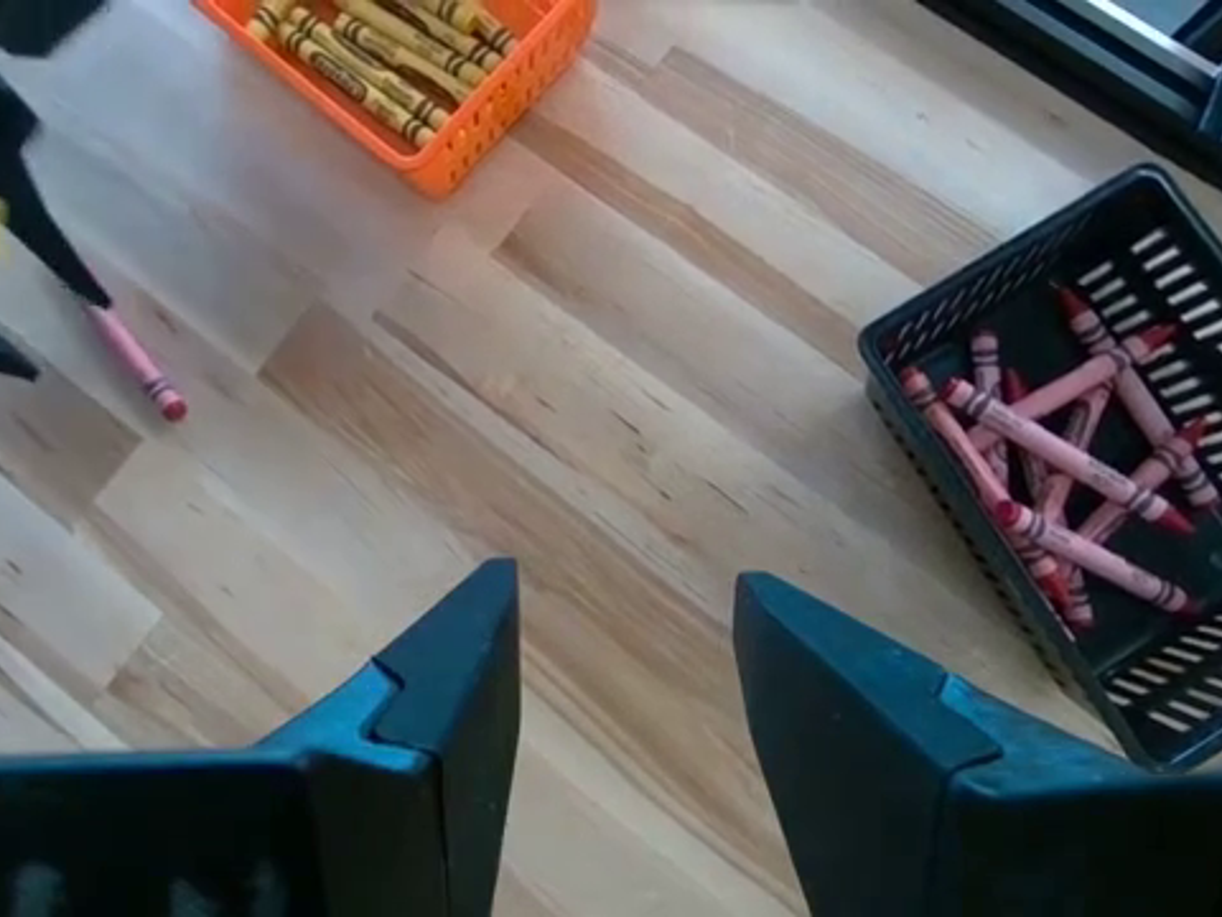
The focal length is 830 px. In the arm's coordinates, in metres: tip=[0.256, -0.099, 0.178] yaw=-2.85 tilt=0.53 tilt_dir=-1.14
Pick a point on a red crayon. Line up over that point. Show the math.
Red crayon: pixel (1095, 340)
Going straight down, the gripper lands at: (641, 601)
Error right in the image ≈ 0.162 m
Error up in the image ≈ 0.092 m
Image right, in the arm's axes = (cos(yaw), sin(yaw)) = (cos(-2.85), sin(-2.85)) = (-0.958, -0.287)
Image up, in the arm's axes = (-sin(yaw), cos(yaw)) = (0.287, -0.958)
Move = error right × image right + error up × image up = 0.162 × (-0.958, -0.287) + 0.092 × (0.287, -0.958) = (-0.129, -0.135) m
Target = tip + move = (0.256, -0.099) + (-0.129, -0.135) = (0.127, -0.234) m
Length of the move = √((-0.129)² + (-0.135)²) = 0.187 m
Lined up to begin with (within 0.02 m)? 0.187 ≥ 0.02, so no
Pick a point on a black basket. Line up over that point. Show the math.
Black basket: pixel (1185, 678)
Going straight down, the gripper lands at: (641, 601)
Error right in the image ≈ 0.172 m
Error up in the image ≈ -0.023 m
Image right, in the arm's axes = (cos(yaw), sin(yaw)) = (cos(-2.85), sin(-2.85)) = (-0.958, -0.287)
Image up, in the arm's axes = (-sin(yaw), cos(yaw)) = (0.287, -0.958)
Move = error right × image right + error up × image up = 0.172 × (-0.958, -0.287) + (-0.023) × (0.287, -0.958) = (-0.171, -0.027) m
Target = tip + move = (0.256, -0.099) + (-0.171, -0.027) = (0.085, -0.126) m
Length of the move = √((-0.171)² + (-0.027)²) = 0.173 m
Lined up to begin with (within 0.02 m)? 0.173 ≥ 0.02, so no
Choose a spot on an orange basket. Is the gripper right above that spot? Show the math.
Orange basket: pixel (449, 161)
Going straight down, the gripper lands at: (641, 601)
Error right in the image ≈ -0.066 m
Error up in the image ≈ 0.149 m
Image right, in the arm's axes = (cos(yaw), sin(yaw)) = (cos(-2.85), sin(-2.85)) = (-0.958, -0.287)
Image up, in the arm's axes = (-sin(yaw), cos(yaw)) = (0.287, -0.958)
Move = error right × image right + error up × image up = -0.066 × (-0.958, -0.287) + 0.149 × (0.287, -0.958) = (0.106, -0.124) m
Target = tip + move = (0.256, -0.099) + (0.106, -0.124) = (0.362, -0.223) m
Length of the move = √(0.106² + (-0.124)²) = 0.163 m
Lined up (within 0.02 m)? 0.163 ≥ 0.02, so no
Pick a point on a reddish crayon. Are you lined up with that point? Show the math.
Reddish crayon: pixel (1141, 500)
Going straight down, the gripper lands at: (641, 601)
Error right in the image ≈ 0.164 m
Error up in the image ≈ 0.033 m
Image right, in the arm's axes = (cos(yaw), sin(yaw)) = (cos(-2.85), sin(-2.85)) = (-0.958, -0.287)
Image up, in the arm's axes = (-sin(yaw), cos(yaw)) = (0.287, -0.958)
Move = error right × image right + error up × image up = 0.164 × (-0.958, -0.287) + 0.033 × (0.287, -0.958) = (-0.148, -0.079) m
Target = tip + move = (0.256, -0.099) + (-0.148, -0.079) = (0.108, -0.178) m
Length of the move = √((-0.148)² + (-0.079)²) = 0.168 m
Lined up (within 0.02 m)? 0.168 ≥ 0.02, so no
